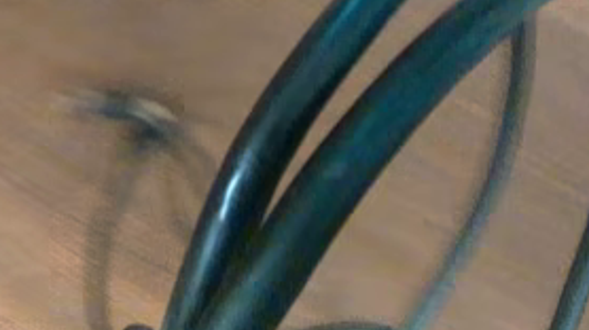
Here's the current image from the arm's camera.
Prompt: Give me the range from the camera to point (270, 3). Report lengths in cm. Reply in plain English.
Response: From the viewpoint of this photo, point (270, 3) is 43.6 cm away.

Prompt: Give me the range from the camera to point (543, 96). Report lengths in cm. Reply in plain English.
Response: From the viewpoint of this photo, point (543, 96) is 45.3 cm away.

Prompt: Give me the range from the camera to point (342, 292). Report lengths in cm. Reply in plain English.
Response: From the viewpoint of this photo, point (342, 292) is 40.3 cm away.

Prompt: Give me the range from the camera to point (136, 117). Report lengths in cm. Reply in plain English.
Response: From the viewpoint of this photo, point (136, 117) is 40.3 cm away.

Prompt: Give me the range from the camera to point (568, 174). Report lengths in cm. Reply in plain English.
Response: From the viewpoint of this photo, point (568, 174) is 44.4 cm away.

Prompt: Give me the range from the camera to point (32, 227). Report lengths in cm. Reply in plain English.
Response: From the viewpoint of this photo, point (32, 227) is 37.8 cm away.

